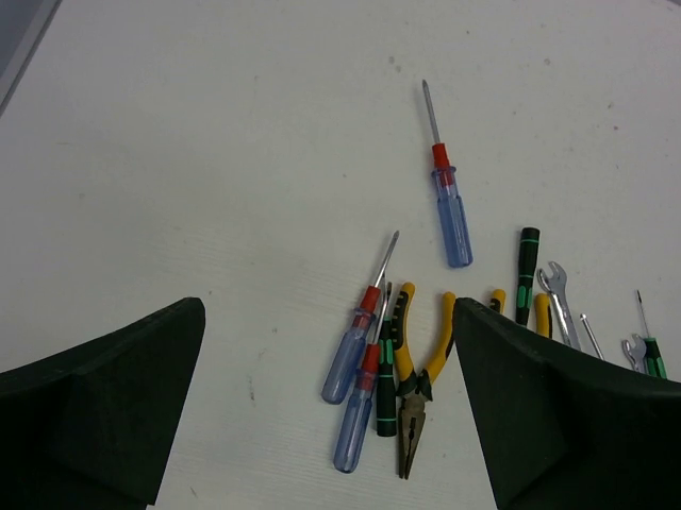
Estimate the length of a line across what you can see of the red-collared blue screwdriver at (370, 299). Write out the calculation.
True span ≈ 15.7 cm
Opposite edges: (330, 402), (398, 231)
Span in pixels = √((398 − 330)² + (402 − 231)²) = 184 px
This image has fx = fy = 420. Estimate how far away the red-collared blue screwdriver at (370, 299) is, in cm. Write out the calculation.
Distance = focal length × true span / span in pixels = 420 × 15.7 / 184 = 35.8 cm
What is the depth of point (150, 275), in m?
0.329
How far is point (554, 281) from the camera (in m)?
0.397
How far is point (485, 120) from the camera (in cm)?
41.9
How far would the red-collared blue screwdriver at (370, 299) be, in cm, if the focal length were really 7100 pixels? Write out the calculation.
Distance = focal length × true span / span in pixels = 7100 × 15.7 / 184 = 605.8 cm
